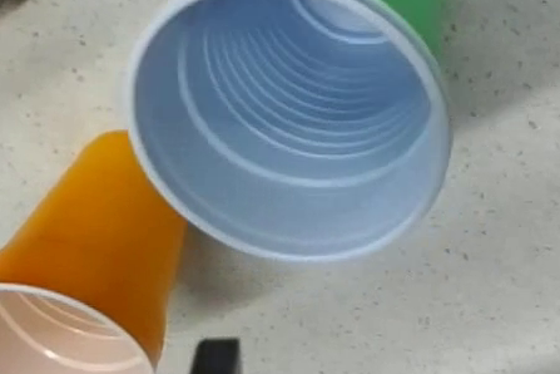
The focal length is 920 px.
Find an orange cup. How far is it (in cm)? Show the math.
Location: (49, 329)
Edge pixels: (17, 230), (158, 359)
Span in the image = sqrt((158 - 17)**2 + (359 - 230)**2) = 191 px
Actual span ~ 7.6 cm
Depth = focal length * actual span / span in the image = 920 * 7.6 / 191 = 36.6 cm
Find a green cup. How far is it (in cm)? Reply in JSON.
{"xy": [283, 87], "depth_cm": 30.4}
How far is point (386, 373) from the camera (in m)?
0.533
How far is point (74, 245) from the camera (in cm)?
35.0
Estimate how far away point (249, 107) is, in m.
0.291
